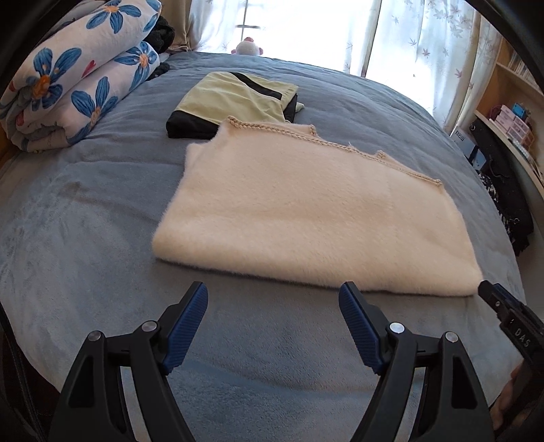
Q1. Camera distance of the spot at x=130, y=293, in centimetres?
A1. 18.8 centimetres

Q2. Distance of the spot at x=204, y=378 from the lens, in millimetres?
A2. 154 millimetres

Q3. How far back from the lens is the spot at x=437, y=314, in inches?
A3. 8.8 inches

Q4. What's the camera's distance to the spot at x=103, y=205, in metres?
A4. 0.250 metres

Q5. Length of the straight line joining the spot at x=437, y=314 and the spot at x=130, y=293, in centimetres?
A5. 41.5 centimetres

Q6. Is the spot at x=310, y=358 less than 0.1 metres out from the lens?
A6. No

